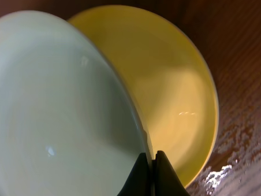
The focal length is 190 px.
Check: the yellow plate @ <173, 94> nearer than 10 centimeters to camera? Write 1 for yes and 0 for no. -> 0
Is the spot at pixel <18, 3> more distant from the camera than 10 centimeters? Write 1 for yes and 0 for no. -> 1
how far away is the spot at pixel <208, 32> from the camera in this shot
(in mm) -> Around 152 millimeters.
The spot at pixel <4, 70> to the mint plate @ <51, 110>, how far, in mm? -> Around 49 millimeters.
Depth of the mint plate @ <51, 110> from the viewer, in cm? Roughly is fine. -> Around 14 centimeters.
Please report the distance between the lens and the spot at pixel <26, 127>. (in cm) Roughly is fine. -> Around 15 centimeters.
